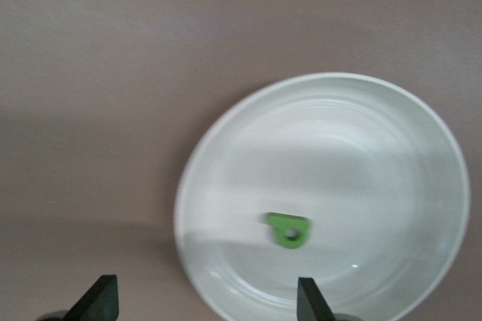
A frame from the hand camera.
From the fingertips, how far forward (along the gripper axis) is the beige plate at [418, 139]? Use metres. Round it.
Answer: 0.05m or so.
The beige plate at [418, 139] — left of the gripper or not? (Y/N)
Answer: N.
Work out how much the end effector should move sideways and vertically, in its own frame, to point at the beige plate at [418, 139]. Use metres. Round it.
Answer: Move the gripper 0.14m to the right and 0.08m up.
